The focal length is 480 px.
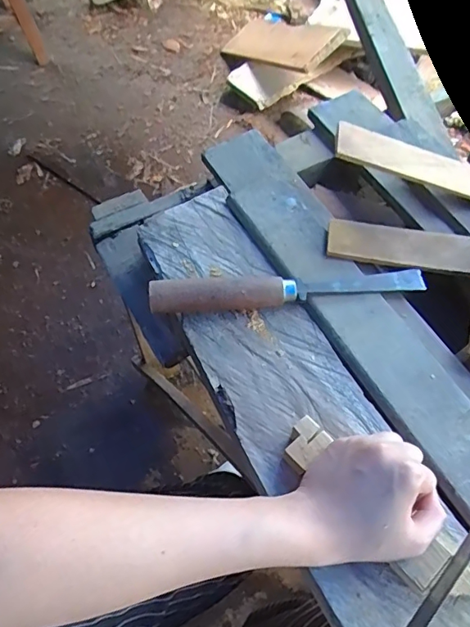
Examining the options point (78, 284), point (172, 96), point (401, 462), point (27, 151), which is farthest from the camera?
point (172, 96)

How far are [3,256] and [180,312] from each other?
1.033 meters

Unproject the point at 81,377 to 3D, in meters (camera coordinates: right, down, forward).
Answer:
(-0.364, 0.153, 1.128)

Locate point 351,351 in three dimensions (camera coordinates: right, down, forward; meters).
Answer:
(0.107, 0.035, 0.435)

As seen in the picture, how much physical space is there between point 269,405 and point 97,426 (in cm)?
77.4

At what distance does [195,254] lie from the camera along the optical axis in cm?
50.3

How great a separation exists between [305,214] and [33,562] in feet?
1.318

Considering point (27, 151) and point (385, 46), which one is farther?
point (27, 151)

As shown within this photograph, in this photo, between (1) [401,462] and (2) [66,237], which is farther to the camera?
(2) [66,237]

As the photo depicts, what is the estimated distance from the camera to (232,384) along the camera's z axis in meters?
0.430

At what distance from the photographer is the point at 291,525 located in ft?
1.016

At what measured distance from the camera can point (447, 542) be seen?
363 mm

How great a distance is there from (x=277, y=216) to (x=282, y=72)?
1.222 meters

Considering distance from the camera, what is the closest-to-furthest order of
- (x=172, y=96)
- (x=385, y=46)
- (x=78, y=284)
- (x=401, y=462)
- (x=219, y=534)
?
(x=219, y=534), (x=401, y=462), (x=385, y=46), (x=78, y=284), (x=172, y=96)

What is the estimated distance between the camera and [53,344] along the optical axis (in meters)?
1.161

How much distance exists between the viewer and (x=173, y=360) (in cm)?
53.6

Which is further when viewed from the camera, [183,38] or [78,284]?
[183,38]

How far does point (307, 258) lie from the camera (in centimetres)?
48.2

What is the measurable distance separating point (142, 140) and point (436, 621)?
1517 mm

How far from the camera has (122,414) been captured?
1.104 metres

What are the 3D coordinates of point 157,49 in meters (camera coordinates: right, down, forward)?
(-0.296, -1.009, 1.817)

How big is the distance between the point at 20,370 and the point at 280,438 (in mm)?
901

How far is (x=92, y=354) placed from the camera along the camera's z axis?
1.153 metres
